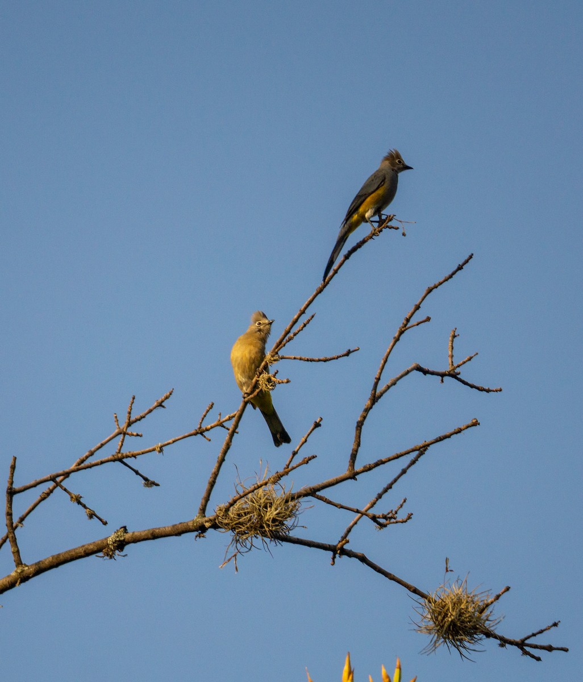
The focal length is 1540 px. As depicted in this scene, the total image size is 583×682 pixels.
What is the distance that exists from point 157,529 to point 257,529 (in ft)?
2.60

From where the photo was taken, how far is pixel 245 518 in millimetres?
8211

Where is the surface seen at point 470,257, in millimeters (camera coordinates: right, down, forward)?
(923, -430, 7945)

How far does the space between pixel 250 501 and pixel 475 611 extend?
1.35 meters

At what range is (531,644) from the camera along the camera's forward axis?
776 centimetres

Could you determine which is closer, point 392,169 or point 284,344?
point 284,344

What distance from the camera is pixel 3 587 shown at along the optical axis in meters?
7.31

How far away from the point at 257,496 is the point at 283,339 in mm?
1036

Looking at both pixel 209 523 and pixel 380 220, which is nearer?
pixel 209 523

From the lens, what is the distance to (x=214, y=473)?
7.82m

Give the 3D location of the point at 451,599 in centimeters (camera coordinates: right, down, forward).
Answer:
(86, 139, 828)

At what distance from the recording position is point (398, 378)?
7.89 m

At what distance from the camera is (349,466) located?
7.66m

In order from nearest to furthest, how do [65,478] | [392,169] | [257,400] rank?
[65,478], [257,400], [392,169]

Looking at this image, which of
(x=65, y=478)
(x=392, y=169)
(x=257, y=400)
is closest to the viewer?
(x=65, y=478)

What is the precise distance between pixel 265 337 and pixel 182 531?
26.6 ft

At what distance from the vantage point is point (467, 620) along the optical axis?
8242 mm

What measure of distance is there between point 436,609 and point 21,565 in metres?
2.28

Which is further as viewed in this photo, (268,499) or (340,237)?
(340,237)

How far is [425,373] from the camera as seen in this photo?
26.3 ft

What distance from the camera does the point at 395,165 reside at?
19656 mm

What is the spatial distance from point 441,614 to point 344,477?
122 centimetres

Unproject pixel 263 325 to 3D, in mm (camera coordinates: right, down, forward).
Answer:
(-281, -159, 15672)
